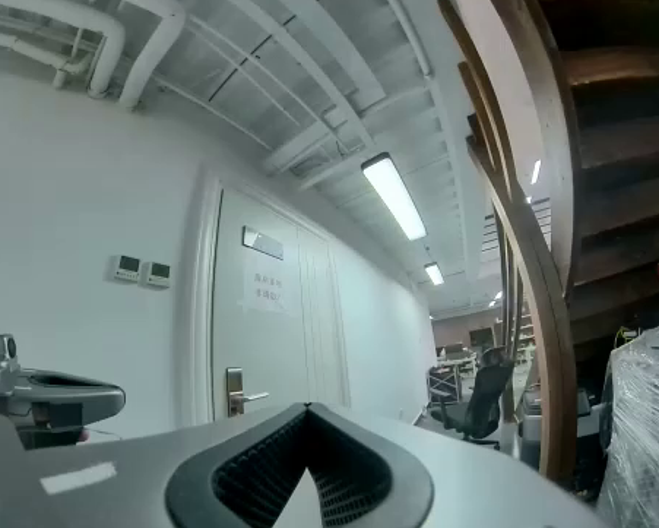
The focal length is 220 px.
### Length of the straight line joining point (418, 408) and point (263, 129) (m)? Roughly is fine.
3.4 m

### Between point (475, 250) and point (263, 129), which is further from where the shot was taken?
point (475, 250)

### i need the depth for point (417, 154)
Report lengths in m. Roughly is fine.
1.6 m

### Along the viewing direction, how far away is point (225, 309) (m)? Roughly is fine.
0.8 m

### How far off is point (475, 250) from point (383, 413) (m)? Roughly is fine.
2.3 m

### Give the depth of point (383, 413) relative to the camera. Report lengths in m. Roughly is fine.
1.6 m

